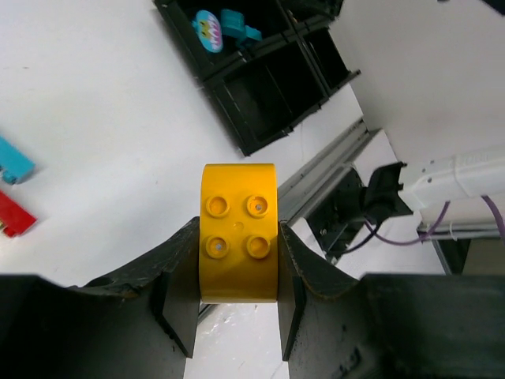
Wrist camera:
<question>If this photo were printed on clear film and viewed from the front, would the yellow lego at (x=237, y=260) be on the right or left of the red lego at (x=16, y=220)?</question>
<answer>right</answer>
<question>If the red lego at (x=16, y=220) and the yellow lego at (x=237, y=260) swapped places, would the red lego at (x=16, y=220) end up closer to the camera than it is now?</question>
<answer>yes</answer>
<question>A gripper starting at the camera moves straight at a fixed speed. Which of the red lego at (x=16, y=220) or the yellow lego at (x=237, y=260) takes more time to reach?</question>
<answer>the red lego</answer>
<question>To put a marker next to the yellow lego at (x=237, y=260) on the side farthest from the red lego at (x=16, y=220), should it go on the right or left of the yellow lego at (x=237, y=260) in the photo?</question>
<answer>right</answer>
